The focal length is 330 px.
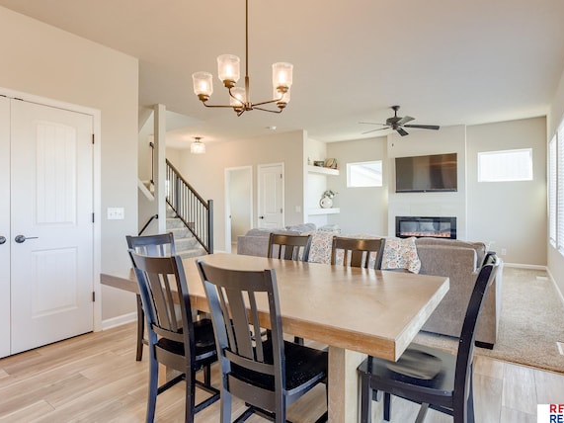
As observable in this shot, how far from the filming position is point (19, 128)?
281cm

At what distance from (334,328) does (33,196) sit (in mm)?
2936

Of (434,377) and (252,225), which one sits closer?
(434,377)

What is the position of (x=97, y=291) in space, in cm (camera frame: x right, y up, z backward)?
(-181, -78, -329)

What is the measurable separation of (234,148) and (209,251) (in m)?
3.40

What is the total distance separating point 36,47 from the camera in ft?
9.54

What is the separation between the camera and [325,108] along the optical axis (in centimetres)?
526

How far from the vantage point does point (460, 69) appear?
3741 mm

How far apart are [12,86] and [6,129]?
0.36m

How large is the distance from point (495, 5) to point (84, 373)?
4.24 meters

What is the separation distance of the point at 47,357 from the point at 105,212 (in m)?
1.34

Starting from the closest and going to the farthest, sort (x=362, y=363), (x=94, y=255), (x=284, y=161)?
(x=362, y=363) → (x=94, y=255) → (x=284, y=161)

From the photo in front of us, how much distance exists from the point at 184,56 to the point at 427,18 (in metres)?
2.39

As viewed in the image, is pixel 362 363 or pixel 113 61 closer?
pixel 362 363

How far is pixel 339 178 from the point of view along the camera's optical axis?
811 cm

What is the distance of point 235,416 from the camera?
1.96m

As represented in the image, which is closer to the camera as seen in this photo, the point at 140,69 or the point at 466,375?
the point at 466,375

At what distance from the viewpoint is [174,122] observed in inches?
242

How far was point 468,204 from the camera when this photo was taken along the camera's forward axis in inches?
257

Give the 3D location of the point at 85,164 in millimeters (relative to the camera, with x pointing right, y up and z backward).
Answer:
(-1881, 450, -3214)

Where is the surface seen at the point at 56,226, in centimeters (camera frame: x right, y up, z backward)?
(-202, -14, -302)

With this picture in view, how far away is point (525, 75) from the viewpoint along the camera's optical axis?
392 cm

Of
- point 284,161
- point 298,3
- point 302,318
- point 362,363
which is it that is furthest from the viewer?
point 284,161
